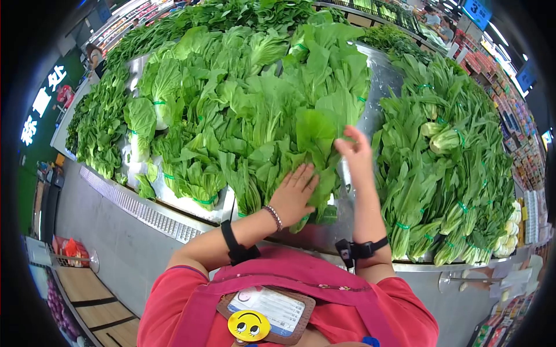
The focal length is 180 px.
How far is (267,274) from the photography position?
0.210 m

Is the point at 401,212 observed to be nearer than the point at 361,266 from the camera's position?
No

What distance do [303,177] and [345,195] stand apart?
0.186m

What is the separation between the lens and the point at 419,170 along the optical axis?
36.7 cm

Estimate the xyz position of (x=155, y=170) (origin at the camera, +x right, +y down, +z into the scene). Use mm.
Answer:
(-530, -52, 562)

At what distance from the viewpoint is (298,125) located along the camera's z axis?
38.0 centimetres

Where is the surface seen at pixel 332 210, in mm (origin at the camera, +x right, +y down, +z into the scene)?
(132, 82, 526)

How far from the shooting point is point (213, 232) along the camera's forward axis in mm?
318

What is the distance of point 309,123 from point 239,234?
27.0cm

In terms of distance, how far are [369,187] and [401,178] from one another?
149 millimetres

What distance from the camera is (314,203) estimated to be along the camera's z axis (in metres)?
0.440

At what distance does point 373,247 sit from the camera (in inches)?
13.52

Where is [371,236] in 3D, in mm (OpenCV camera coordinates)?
(180, 116, 347)

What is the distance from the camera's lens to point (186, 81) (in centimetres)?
43.0

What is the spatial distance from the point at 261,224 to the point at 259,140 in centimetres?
19.8

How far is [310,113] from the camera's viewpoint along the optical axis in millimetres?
360

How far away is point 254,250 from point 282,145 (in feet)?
0.812

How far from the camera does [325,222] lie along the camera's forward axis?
0.529 meters

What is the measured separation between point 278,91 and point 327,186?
262 mm
